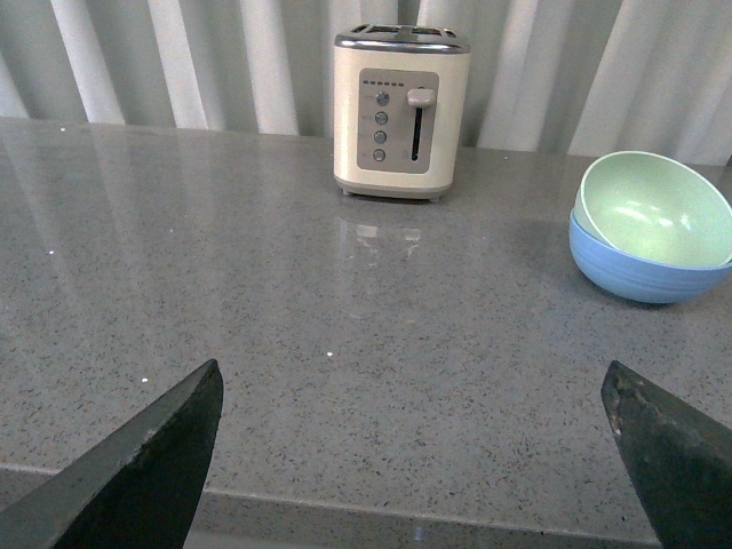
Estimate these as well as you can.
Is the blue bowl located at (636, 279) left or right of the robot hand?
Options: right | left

right

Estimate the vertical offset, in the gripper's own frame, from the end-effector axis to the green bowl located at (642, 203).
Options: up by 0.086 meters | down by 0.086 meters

down by 0.086 meters

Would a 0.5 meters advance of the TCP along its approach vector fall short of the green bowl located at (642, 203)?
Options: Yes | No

No

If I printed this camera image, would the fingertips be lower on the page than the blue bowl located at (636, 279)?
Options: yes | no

yes

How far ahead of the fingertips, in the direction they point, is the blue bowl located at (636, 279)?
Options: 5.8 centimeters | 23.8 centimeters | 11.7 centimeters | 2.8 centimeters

23.8 centimeters

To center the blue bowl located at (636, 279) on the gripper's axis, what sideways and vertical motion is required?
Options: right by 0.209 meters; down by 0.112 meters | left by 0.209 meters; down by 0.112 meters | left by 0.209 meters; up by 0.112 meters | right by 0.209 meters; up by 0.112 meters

right by 0.209 meters; down by 0.112 meters

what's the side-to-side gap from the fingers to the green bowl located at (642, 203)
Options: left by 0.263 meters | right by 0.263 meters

right by 0.263 meters

